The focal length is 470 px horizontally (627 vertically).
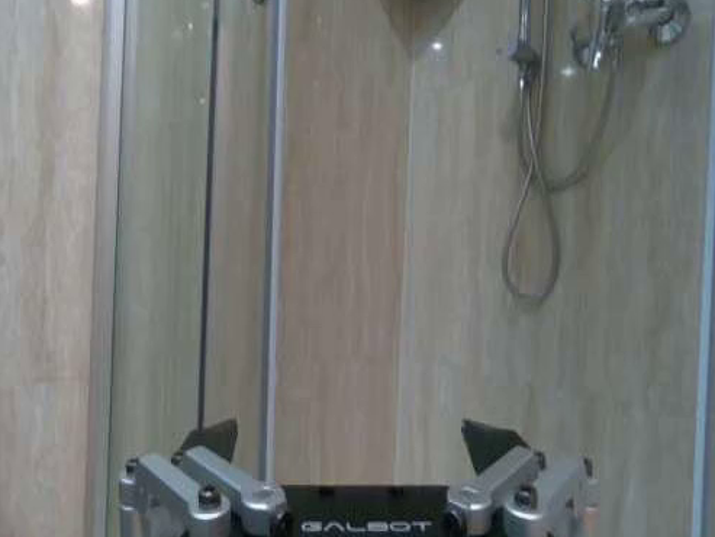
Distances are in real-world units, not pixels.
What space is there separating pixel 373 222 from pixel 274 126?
0.808 m

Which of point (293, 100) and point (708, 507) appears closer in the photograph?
point (708, 507)

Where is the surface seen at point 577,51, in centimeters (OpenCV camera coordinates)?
(49.3, -36.6, 109.7)

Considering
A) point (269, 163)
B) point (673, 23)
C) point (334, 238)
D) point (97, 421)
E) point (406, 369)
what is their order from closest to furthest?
point (269, 163) < point (97, 421) < point (673, 23) < point (334, 238) < point (406, 369)

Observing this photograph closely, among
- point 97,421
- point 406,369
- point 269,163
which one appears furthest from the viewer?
point 406,369

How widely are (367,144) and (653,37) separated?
26.07 inches

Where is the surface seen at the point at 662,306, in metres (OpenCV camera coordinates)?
(0.600, 0.058, 0.968)

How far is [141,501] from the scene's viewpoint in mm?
145

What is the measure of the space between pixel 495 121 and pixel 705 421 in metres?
0.801

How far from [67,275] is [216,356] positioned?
42.2cm

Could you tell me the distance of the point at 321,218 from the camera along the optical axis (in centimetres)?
121.2

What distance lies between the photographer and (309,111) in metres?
1.178

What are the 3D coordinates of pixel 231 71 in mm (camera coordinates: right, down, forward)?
(-157, -182, 574)

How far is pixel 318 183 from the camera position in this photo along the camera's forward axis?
1202 mm

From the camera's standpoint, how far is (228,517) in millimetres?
132

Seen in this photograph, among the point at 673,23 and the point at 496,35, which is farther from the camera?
the point at 496,35

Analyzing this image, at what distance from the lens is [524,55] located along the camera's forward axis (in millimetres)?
1116

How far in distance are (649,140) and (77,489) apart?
4.010 feet

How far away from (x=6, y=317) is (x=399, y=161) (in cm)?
101.1

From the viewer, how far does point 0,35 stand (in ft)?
2.403

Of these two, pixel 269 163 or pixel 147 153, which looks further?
pixel 147 153

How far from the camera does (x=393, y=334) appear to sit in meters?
1.400

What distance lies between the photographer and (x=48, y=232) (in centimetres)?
78.3
